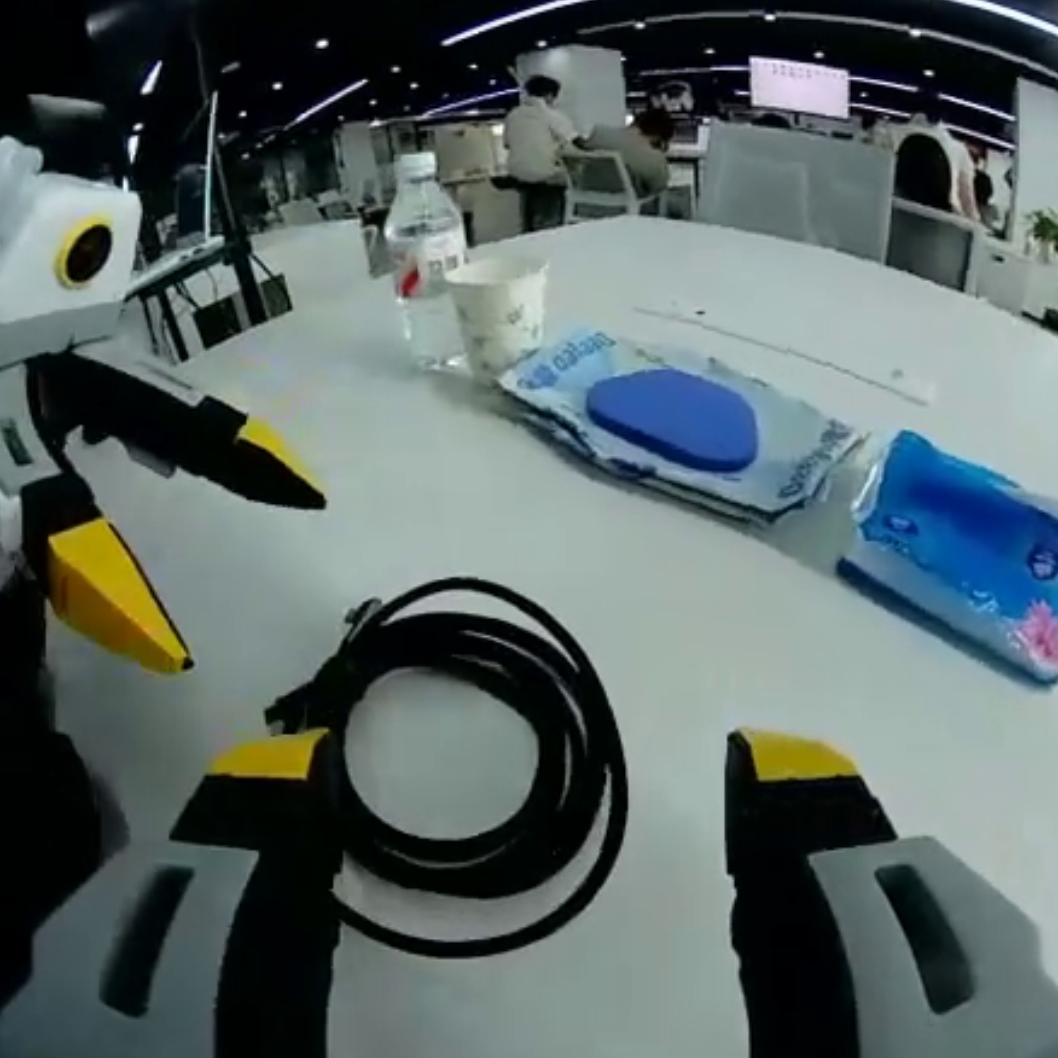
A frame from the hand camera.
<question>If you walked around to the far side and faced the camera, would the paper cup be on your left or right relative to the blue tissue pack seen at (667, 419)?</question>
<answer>Right</answer>
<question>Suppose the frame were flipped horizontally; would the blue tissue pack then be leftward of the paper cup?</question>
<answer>Yes</answer>
